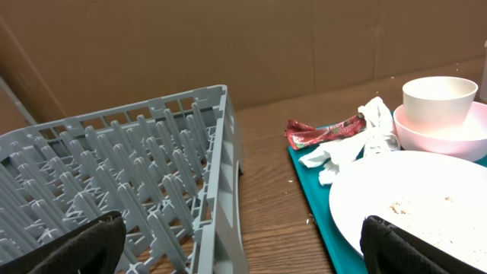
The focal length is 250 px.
> Compared with the right side of the image, does the left side show more or less of the pink bowl at (462, 143)?
less
> Which of the image's two halves, right or left, should you print if you want the white bowl at (438, 90) in the print?
right
> Suppose someone nudged the red wrapper closer to the gripper. In the camera's view, would it shift left or right?
left
